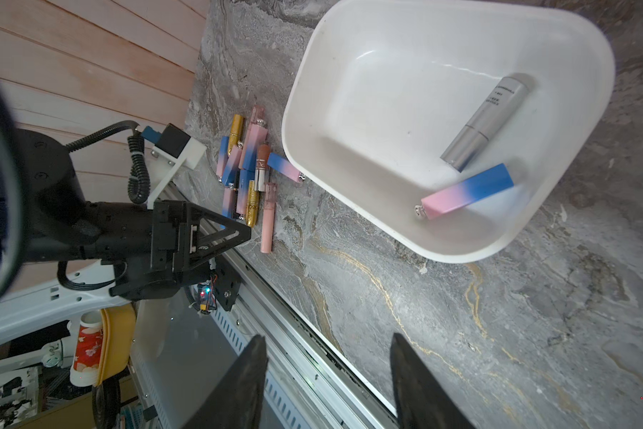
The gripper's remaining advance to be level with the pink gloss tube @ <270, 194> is 0.283 metres.
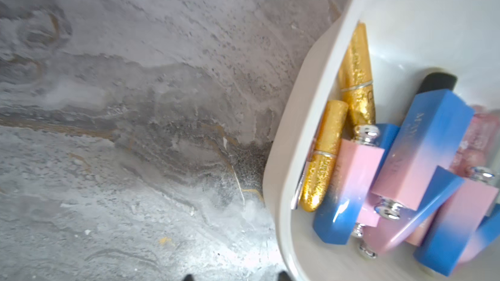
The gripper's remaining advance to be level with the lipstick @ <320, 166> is 0.068 metres.
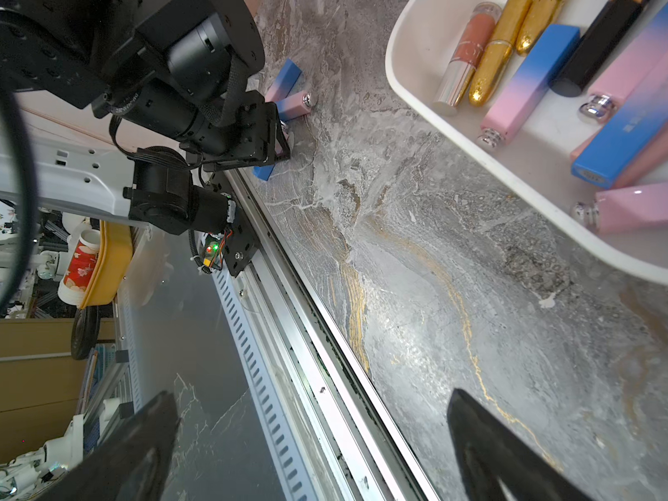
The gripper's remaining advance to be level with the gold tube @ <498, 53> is 0.188 metres.
